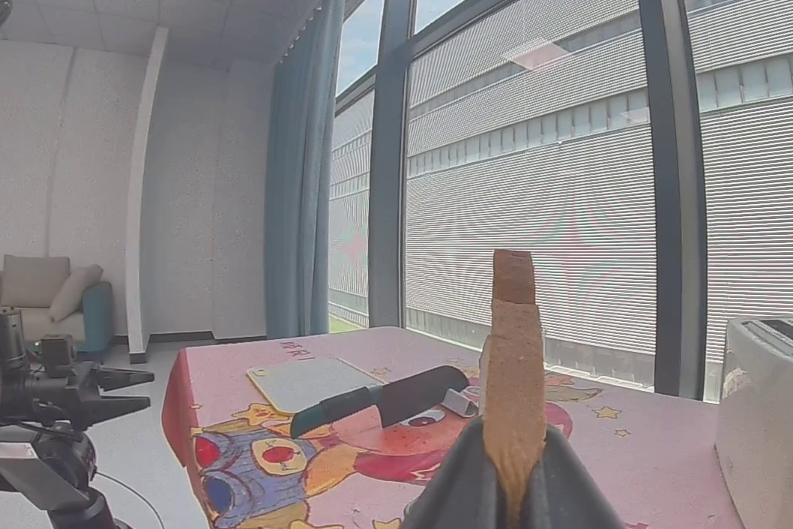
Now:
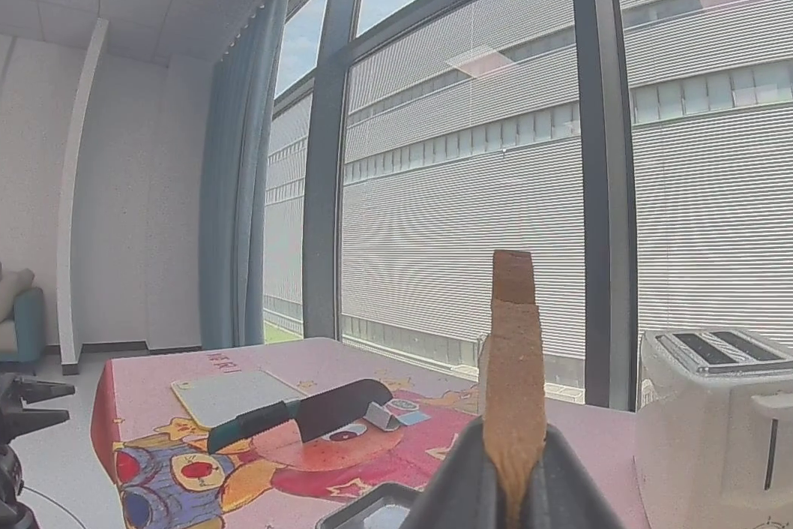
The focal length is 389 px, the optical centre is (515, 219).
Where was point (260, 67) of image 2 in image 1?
[320, 67]
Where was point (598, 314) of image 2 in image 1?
[669, 304]
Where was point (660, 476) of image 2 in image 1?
[752, 462]
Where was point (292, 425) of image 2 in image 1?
[373, 410]
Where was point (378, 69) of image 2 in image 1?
[437, 64]
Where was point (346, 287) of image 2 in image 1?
[410, 280]
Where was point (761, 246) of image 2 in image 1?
out of view
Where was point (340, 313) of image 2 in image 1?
[405, 306]
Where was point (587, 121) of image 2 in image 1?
[656, 108]
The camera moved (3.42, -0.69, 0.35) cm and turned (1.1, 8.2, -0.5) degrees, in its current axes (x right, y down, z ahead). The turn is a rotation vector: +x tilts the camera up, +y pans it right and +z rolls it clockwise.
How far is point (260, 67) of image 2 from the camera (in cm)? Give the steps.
Match in image 1: (320, 67)
Lens distortion: too large to triangulate
Depth ≈ 212.2 cm
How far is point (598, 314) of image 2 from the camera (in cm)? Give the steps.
Match in image 1: (669, 304)
Lens distortion: too large to triangulate
Depth ≈ 88.4 cm
